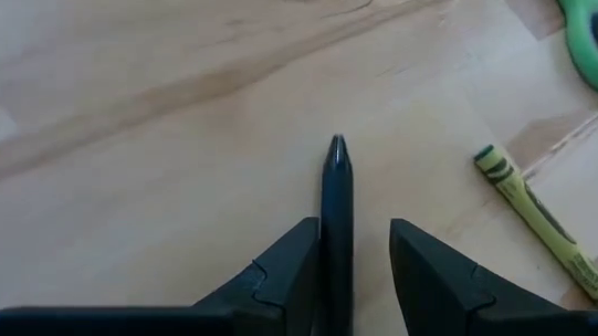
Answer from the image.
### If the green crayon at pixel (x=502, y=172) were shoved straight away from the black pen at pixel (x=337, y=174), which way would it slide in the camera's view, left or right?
right

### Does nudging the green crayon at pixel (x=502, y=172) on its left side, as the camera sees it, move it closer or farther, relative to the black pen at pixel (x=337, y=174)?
farther

